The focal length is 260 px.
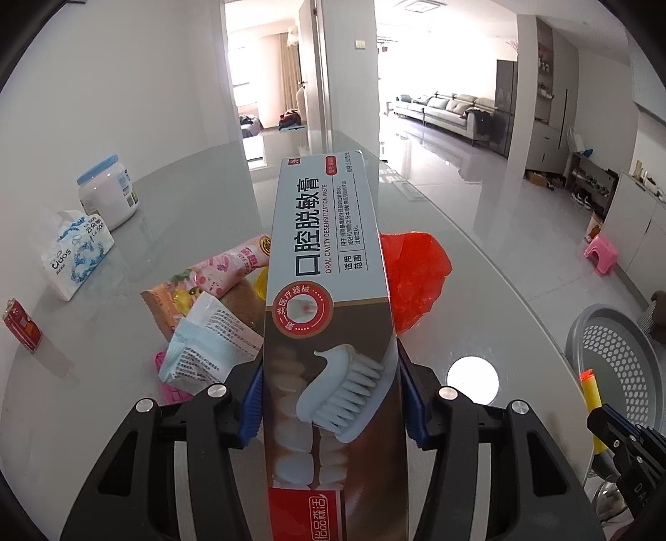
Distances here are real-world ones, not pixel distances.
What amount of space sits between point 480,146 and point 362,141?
2.90 meters

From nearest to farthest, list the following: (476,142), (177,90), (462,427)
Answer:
(462,427), (177,90), (476,142)

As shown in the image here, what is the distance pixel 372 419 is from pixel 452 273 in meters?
0.22

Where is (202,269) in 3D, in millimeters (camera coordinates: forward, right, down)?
(179, -100, -7)

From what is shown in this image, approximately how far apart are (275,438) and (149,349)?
209 millimetres

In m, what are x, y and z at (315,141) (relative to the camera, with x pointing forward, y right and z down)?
(0.701, -0.055, -0.419)

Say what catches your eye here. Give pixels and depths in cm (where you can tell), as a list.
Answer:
- blue lid [98,169]
- tissue pack [79,254]
- crumpled red bag [416,274]: 16.0 cm
- grey table [478,291]: 23.4 cm
- long toothpaste box [328,291]: 10.4 cm
- small red box [23,325]

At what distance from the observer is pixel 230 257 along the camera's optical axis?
0.20m

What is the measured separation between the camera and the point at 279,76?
417.0 cm

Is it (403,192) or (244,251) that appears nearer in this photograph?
(244,251)

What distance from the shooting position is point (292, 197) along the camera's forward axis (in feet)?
0.43

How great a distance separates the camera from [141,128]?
3.316 feet

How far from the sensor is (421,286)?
161mm

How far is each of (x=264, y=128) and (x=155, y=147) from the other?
13.699 ft

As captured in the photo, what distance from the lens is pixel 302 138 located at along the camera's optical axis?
746mm

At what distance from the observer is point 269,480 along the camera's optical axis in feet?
0.23

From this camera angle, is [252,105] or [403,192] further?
[252,105]

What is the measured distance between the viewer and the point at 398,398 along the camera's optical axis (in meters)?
0.08
